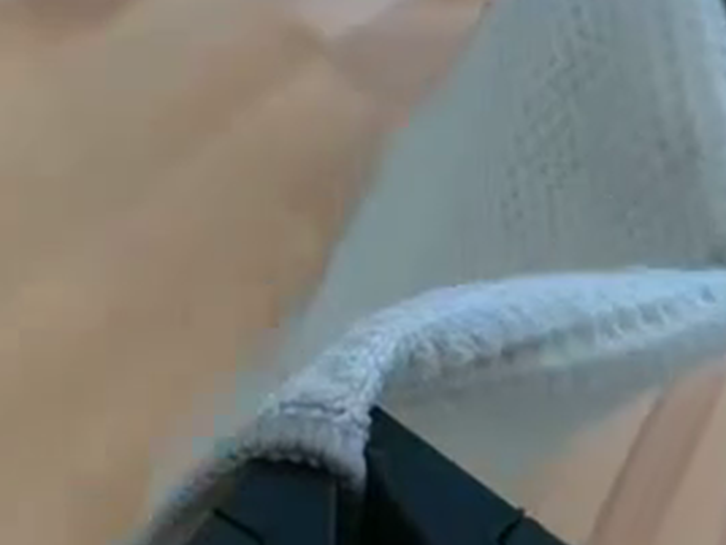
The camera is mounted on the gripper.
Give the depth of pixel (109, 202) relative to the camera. 38.4cm.
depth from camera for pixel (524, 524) 7.6cm.
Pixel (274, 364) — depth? 35.8cm.
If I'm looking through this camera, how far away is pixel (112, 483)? 30.9cm.
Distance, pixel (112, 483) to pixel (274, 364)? 8.4cm.
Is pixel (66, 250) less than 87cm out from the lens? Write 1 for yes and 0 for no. 1
